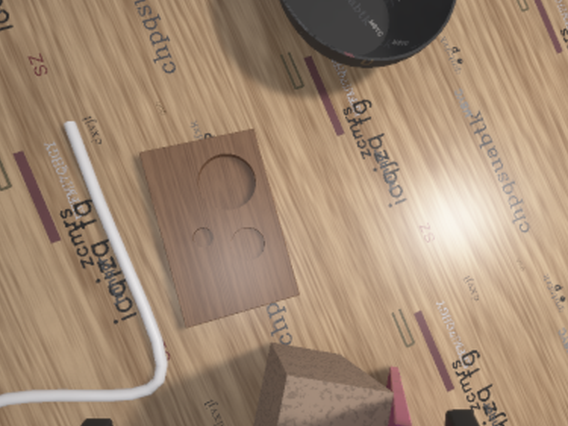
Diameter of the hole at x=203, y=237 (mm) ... 12
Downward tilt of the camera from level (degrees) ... 79
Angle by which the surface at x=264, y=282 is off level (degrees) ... 0
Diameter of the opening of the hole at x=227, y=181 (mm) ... 35
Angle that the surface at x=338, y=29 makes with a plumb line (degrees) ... 90
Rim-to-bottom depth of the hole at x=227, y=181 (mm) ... 6
